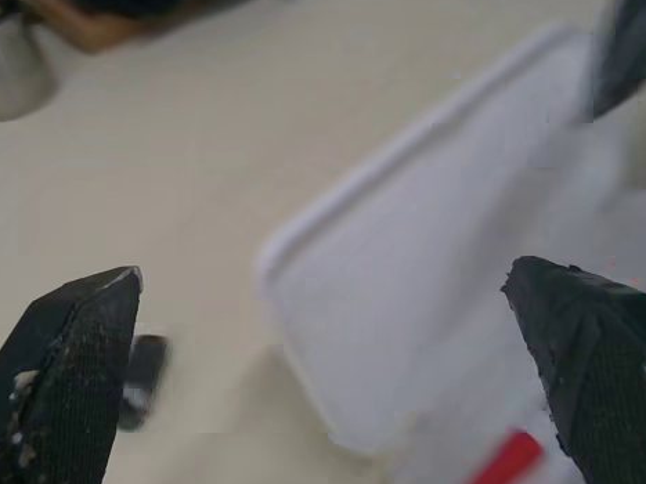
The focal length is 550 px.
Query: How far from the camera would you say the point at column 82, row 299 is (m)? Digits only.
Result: 0.076
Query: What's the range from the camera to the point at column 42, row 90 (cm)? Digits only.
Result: 41.7
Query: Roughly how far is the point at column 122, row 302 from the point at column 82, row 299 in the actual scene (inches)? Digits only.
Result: 0.6
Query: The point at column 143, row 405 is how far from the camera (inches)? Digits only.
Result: 9.0
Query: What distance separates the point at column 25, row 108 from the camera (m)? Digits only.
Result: 0.413
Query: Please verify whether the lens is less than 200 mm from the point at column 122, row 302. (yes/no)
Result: Yes
